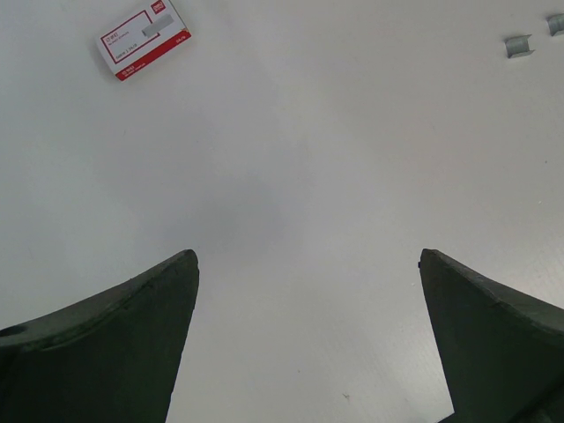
The distance between the lens and the point at (267, 81) is 30.6 cm.
The range from the camera to the point at (218, 205) is 30.6 cm.
The estimated depth of the point at (85, 247) from the camera is 32.3 cm.
The range from the camera to the point at (307, 218) is 29.4 cm.
Along the camera's viewing axis, the point at (369, 381) is 27.9 cm out.
The depth of the point at (60, 51) is 33.6 cm.
